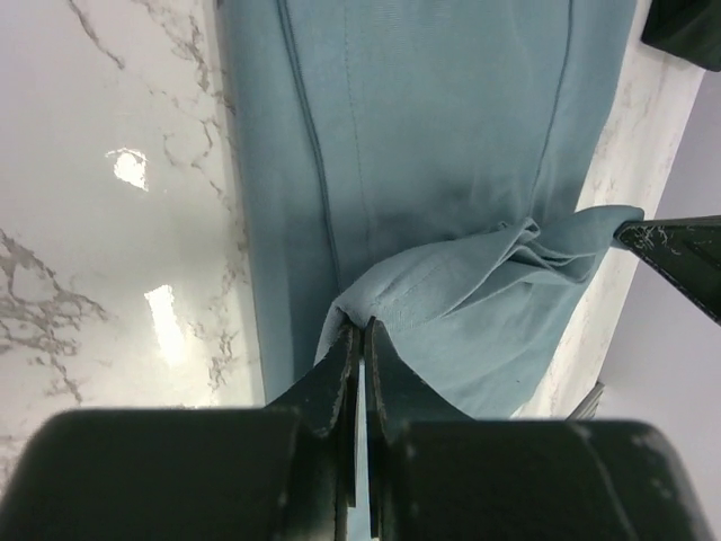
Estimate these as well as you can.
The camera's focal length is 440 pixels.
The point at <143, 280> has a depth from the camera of 13.7 cm.
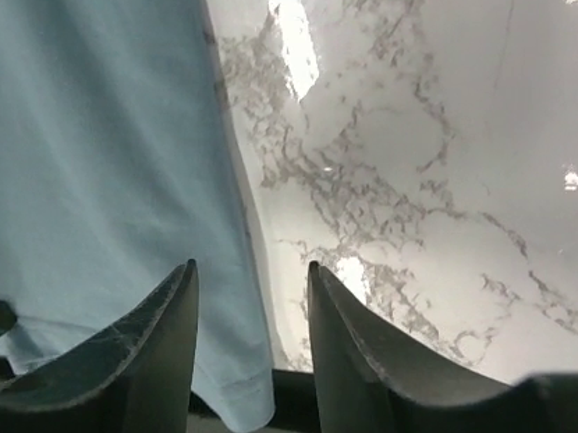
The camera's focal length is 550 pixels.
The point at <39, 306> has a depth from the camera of 23.4 cm.
